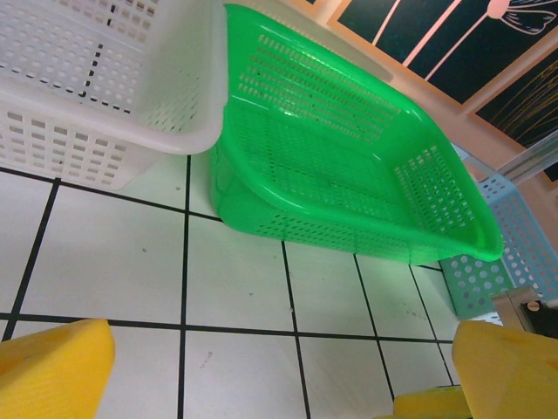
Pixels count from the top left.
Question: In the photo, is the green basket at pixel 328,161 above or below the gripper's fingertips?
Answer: In the photo, the green basket at pixel 328,161 is above the gripper's fingertips.

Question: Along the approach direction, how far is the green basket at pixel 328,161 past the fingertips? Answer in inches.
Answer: Approx. 15.0 inches.

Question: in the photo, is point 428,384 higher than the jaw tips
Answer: No.

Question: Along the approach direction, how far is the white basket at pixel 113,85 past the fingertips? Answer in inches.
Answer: Approx. 10.8 inches.

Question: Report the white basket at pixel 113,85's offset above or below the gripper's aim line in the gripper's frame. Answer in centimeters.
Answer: Go 3.5 centimeters up.

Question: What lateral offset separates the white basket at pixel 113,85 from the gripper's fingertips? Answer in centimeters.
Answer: Maybe 15.8 centimeters left.

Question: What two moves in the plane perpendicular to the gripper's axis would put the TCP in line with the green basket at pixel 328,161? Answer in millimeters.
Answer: Move the gripper 65 millimeters right and 75 millimeters down.

